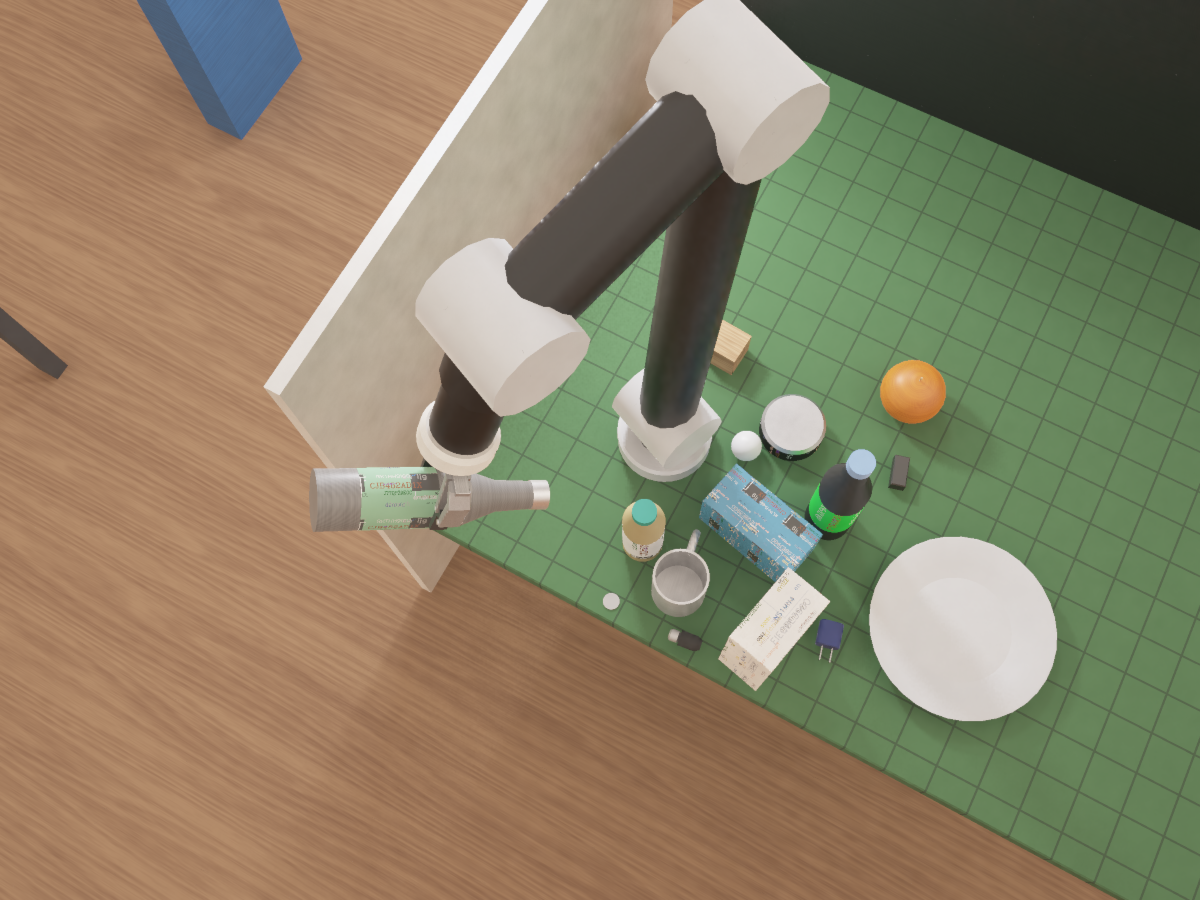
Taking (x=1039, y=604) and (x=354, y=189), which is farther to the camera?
(x=354, y=189)

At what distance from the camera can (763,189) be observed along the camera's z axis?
65.11 inches

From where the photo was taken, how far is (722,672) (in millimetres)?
1430

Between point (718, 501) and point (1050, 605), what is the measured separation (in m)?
0.43

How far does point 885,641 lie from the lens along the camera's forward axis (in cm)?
142.3

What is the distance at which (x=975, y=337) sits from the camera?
1572mm

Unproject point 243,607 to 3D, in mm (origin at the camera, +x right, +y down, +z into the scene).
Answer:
(-659, 291, 2118)

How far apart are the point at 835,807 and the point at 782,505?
810mm

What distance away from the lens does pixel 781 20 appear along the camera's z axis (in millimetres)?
1672

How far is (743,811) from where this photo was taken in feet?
6.51

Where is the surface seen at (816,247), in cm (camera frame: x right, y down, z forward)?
(30.6, -28.7, 162.2)

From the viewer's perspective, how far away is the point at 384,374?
55.95 inches

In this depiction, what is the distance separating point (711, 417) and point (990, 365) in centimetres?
42.9

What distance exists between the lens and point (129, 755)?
2035mm

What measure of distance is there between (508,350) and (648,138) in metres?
0.19

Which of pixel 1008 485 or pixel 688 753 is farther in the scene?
pixel 688 753
